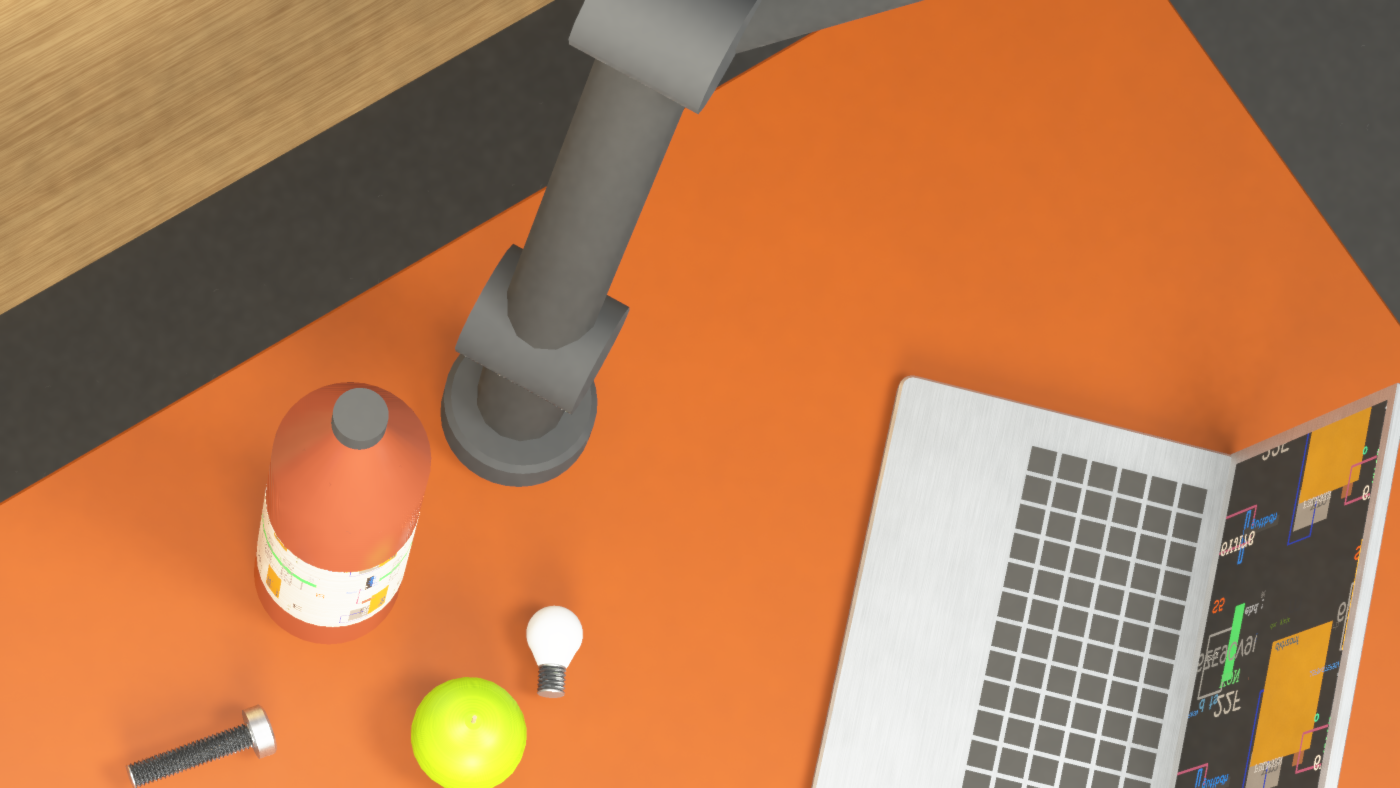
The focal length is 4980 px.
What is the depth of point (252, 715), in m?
2.905
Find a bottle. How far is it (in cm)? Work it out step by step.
Pixel: (340, 511)
Opposite edges: (265, 494), (414, 532)
Span in the image = sqrt((414 - 265)^2 + (532 - 494)^2) = 154 px
Actual span: about 8.6 cm
Depth = focal length * actual span / span in the image = 4980 * 8.6 / 154 = 278.1 cm
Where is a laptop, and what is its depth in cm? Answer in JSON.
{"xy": [1107, 601], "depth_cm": 301.1}
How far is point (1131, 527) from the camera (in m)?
3.029
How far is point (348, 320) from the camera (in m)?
3.018
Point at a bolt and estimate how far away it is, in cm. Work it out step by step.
Pixel: (208, 749)
Opposite edges: (129, 778), (271, 727)
Span in the image = sqrt((271 - 129)^2 + (778 - 727)^2) = 151 px
Actual span: about 8.7 cm
Depth = focal length * actual span / span in the image = 4980 * 8.7 / 151 = 286.9 cm
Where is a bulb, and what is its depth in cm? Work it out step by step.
Pixel: (553, 646)
Opposite edges: (554, 606), (554, 697)
Span in the image = 697 - 606 = 91 px
Actual span: about 5.4 cm
Depth = focal length * actual span / span in the image = 4980 * 5.4 / 91 = 295.5 cm
